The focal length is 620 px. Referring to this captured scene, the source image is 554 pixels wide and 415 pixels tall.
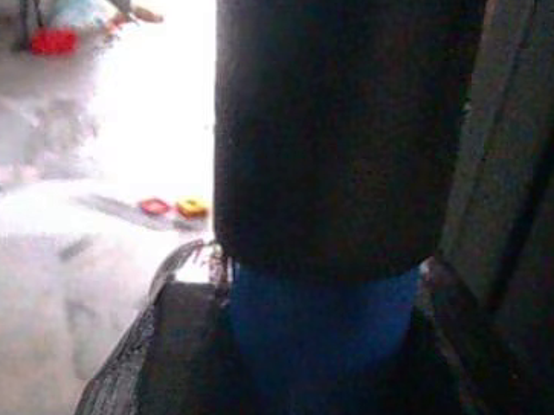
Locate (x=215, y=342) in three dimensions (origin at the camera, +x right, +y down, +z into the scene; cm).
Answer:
(-0.7, 1.5, 6.6)

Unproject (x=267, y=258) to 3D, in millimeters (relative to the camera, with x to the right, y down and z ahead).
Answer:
(-1, 5, 61)

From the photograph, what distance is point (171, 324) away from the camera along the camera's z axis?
2.76 inches

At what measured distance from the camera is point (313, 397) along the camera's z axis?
0.069 m

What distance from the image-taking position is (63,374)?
112.1 cm

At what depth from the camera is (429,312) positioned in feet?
0.235

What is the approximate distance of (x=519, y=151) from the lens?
56.6cm

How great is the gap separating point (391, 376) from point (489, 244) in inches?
22.83

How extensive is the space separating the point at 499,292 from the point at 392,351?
620 millimetres

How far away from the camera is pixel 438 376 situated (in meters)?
0.066

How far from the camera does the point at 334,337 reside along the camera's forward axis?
0.065 meters

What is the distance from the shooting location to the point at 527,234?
612 millimetres

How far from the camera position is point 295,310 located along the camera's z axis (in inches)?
2.50

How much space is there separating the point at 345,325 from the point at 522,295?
62.5 cm

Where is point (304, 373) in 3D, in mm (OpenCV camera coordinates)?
(3, 18, 67)
